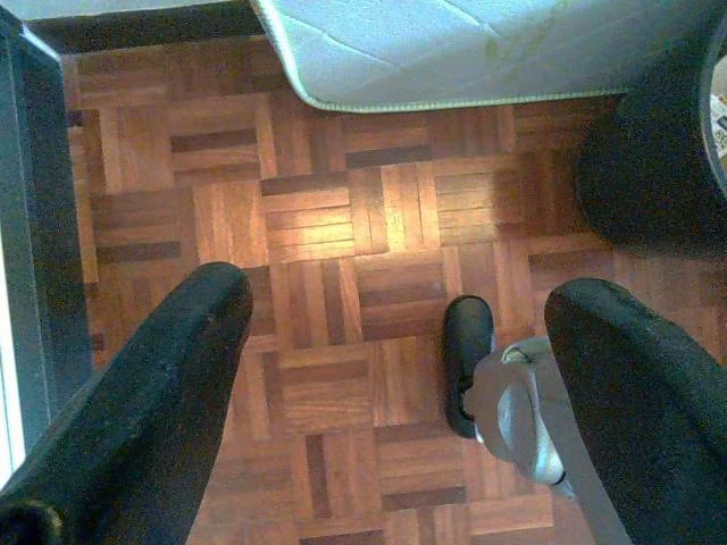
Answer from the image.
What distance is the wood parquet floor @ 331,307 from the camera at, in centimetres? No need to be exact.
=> 65
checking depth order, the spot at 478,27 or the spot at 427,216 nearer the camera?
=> spot at 478,27
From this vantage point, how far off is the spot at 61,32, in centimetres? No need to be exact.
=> 61
